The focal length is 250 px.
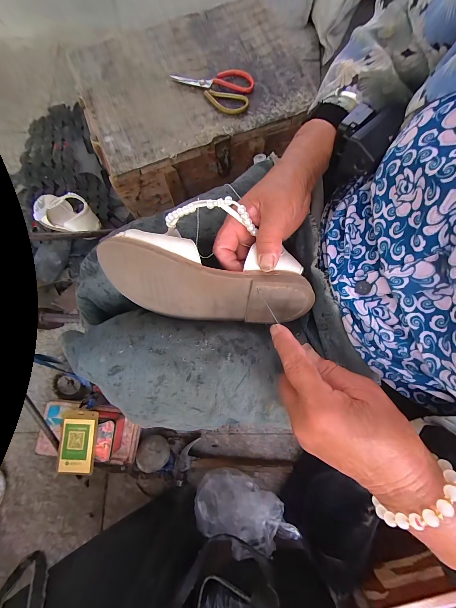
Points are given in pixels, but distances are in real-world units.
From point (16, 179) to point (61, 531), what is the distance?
2.954ft

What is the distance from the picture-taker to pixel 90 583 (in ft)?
1.246

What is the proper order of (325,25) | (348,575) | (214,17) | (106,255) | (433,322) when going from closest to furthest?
(433,322), (106,255), (348,575), (214,17), (325,25)

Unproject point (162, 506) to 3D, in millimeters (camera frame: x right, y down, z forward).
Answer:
(-136, 418, 512)

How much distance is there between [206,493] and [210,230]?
548 mm

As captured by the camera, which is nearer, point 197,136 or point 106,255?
point 106,255

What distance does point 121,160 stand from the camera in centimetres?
49.7

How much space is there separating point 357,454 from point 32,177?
94.6 cm

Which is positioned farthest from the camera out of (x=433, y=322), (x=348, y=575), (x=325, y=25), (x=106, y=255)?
(x=325, y=25)

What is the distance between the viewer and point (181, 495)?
0.533 metres

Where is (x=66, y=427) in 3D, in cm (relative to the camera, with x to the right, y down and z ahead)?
(-32.7, 25.0, 50.3)

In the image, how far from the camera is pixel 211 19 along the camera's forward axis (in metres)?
0.511

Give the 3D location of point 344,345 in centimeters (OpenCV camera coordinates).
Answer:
(10.9, 3.9, 23.3)

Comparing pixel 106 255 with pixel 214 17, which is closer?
pixel 106 255

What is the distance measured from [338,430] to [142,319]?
0.662ft

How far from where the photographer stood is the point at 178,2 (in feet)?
2.179

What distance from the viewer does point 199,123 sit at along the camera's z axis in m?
0.513

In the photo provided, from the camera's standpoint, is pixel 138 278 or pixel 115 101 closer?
pixel 138 278

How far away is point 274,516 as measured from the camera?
0.464 metres

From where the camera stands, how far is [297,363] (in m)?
0.186

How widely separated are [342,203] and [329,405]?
18.2cm

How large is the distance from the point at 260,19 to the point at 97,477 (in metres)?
1.062

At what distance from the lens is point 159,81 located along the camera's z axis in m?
0.518
